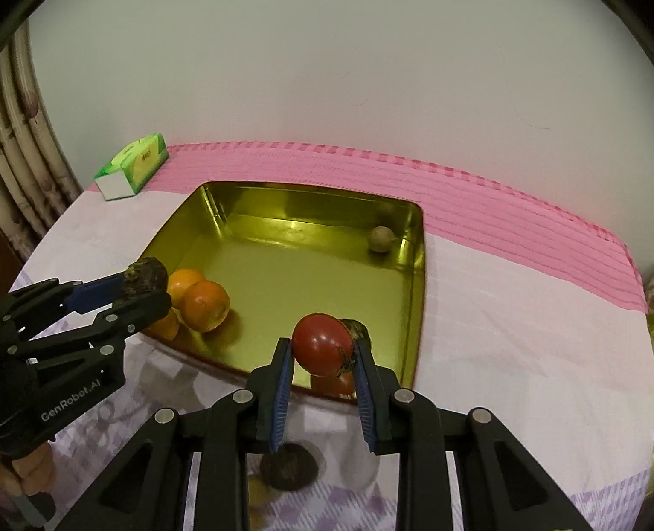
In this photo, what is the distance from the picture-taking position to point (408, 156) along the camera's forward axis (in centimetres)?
36.6

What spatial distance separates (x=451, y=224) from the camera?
27.9 centimetres

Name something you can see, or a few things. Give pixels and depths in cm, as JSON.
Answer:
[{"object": "dark fruit", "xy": [287, 465], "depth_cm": 12.2}, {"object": "oranges", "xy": [206, 306], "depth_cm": 17.9}, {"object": "red tomato", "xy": [322, 344], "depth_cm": 10.6}]

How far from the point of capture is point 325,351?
4.14 inches

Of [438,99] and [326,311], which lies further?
[438,99]

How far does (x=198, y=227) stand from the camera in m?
0.275

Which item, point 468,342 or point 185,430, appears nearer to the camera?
point 185,430

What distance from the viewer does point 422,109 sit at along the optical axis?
304 millimetres

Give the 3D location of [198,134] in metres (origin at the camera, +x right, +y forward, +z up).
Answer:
(-0.258, 0.438, 0.270)

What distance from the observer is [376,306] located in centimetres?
21.6

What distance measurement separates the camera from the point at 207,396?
0.168 meters

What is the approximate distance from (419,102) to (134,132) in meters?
0.631

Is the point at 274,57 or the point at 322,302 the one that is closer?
the point at 322,302

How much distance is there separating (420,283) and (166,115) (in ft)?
1.888

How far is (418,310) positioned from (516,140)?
318mm

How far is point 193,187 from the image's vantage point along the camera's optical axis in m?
0.349

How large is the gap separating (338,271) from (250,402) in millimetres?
177

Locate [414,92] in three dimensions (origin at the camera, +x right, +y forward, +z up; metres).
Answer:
(0.120, 0.289, 0.239)
